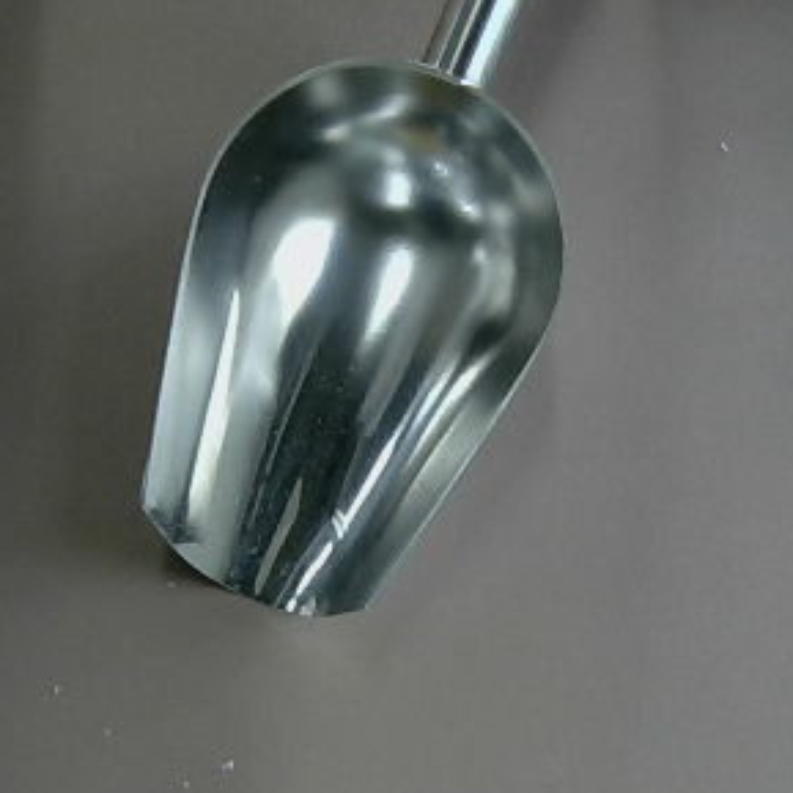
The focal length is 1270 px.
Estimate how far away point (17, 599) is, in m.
0.360
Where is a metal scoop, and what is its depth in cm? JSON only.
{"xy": [371, 283], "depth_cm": 34.3}
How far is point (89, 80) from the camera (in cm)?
37.0
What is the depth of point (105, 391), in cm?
36.5
